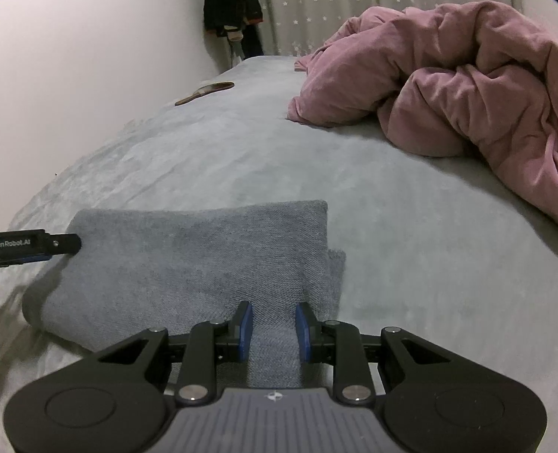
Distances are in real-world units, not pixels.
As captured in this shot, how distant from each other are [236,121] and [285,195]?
296 millimetres

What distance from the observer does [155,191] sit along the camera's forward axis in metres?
0.339

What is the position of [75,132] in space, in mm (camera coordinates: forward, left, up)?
(1032, 982, 481)

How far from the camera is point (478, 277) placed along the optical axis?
171 mm

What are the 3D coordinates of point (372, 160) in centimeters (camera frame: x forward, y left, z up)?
(32.3, -11.5, 8.3)

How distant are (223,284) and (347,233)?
11.9cm

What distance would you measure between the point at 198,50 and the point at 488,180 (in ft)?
7.541

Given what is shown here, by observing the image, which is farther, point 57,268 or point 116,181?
point 116,181

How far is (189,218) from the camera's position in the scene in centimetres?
20.8

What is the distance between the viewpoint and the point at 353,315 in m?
0.169

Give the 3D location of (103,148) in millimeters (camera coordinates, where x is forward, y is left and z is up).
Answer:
(526, 397, 187)

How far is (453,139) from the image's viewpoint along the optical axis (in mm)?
290

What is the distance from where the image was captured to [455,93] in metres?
0.234

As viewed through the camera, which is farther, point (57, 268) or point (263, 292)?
point (57, 268)

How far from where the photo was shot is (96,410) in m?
0.039

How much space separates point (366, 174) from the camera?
0.299 meters

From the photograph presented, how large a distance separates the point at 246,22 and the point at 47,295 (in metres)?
2.327

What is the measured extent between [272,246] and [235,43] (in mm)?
2413

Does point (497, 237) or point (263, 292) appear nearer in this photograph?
point (263, 292)

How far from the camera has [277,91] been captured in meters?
0.690

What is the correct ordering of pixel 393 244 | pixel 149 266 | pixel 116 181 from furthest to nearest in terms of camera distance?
pixel 116 181
pixel 393 244
pixel 149 266

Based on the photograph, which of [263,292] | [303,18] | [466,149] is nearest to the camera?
[263,292]

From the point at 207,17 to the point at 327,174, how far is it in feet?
7.401
